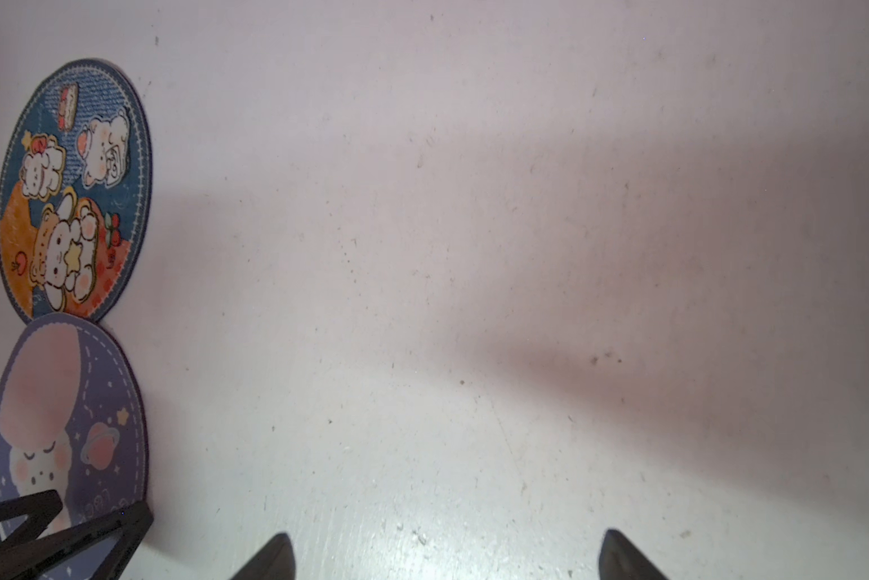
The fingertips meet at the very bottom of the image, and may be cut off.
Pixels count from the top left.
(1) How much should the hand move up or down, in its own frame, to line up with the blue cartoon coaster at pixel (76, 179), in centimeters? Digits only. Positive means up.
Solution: 6.2
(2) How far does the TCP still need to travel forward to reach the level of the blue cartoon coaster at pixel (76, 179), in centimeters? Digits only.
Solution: 22.2
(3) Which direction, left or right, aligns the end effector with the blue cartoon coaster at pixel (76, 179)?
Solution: left
